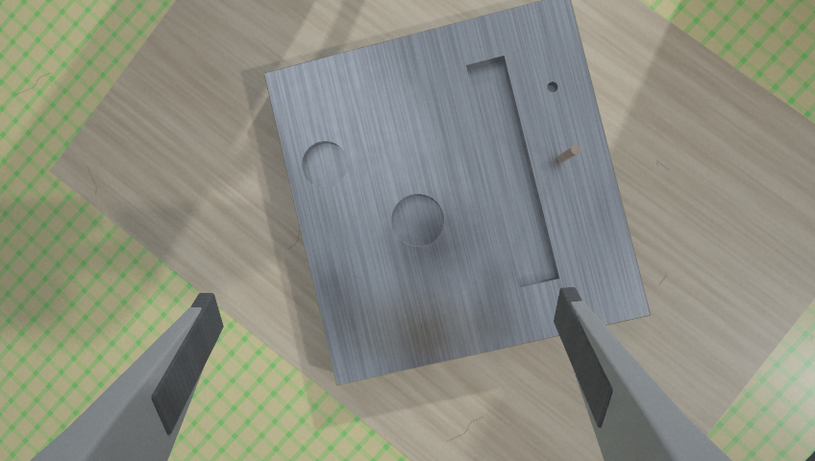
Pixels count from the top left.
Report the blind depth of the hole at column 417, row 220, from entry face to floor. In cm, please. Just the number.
1
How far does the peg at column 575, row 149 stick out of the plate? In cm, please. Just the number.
2
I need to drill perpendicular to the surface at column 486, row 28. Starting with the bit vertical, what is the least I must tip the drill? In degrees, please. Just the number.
0
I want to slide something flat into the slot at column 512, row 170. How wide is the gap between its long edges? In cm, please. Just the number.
2
